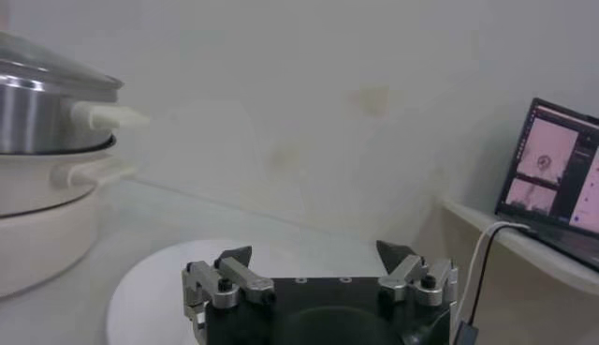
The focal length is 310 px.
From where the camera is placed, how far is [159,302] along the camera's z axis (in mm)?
338

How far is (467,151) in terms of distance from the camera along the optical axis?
74.4 cm

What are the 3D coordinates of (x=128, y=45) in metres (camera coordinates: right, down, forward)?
(-0.364, -0.278, 0.642)

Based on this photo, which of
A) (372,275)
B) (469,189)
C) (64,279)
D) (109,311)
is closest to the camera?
(109,311)

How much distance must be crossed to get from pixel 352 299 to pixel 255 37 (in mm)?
637

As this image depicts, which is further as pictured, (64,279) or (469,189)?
(469,189)

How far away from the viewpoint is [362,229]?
2.494 feet

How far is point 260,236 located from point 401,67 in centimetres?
48.6

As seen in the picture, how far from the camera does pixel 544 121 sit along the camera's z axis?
65.1 cm

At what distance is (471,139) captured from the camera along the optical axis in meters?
0.74

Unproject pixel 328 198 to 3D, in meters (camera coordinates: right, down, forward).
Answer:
(0.065, 0.048, 0.739)

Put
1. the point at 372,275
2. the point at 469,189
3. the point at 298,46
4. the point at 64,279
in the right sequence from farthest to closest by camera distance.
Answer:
the point at 469,189 > the point at 298,46 > the point at 372,275 > the point at 64,279

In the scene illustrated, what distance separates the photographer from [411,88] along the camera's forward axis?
0.71m

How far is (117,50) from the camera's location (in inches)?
25.29

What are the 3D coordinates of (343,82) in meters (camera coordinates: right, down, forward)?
(0.092, -0.215, 0.692)

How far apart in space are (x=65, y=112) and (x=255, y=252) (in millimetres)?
323

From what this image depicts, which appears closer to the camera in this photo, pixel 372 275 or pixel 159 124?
pixel 372 275

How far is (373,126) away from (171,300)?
0.55 m

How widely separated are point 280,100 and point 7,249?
522mm

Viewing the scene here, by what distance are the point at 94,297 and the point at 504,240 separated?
0.60 meters

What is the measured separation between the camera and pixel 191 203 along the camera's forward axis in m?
0.66

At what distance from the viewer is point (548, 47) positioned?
0.71 metres

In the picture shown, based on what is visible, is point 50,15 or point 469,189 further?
point 469,189
